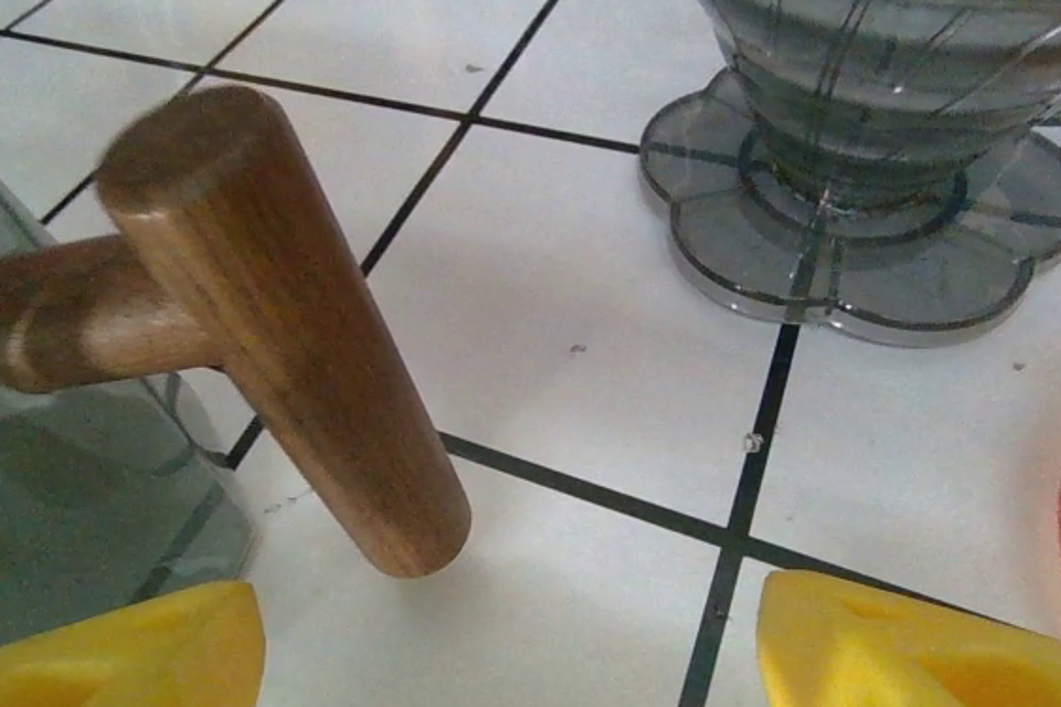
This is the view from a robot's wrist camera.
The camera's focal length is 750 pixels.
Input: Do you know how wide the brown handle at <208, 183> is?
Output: 0.018 m.
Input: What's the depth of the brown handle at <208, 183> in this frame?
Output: 0.065 m.
